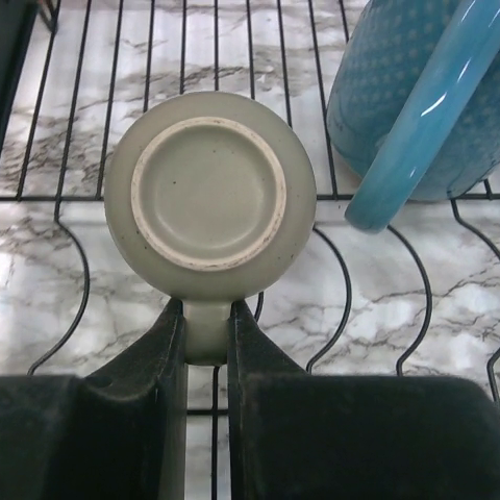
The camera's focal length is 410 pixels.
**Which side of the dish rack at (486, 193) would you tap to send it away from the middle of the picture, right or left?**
left

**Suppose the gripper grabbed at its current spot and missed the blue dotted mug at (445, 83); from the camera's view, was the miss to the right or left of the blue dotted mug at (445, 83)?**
left

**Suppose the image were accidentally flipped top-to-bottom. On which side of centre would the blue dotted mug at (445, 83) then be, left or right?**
right

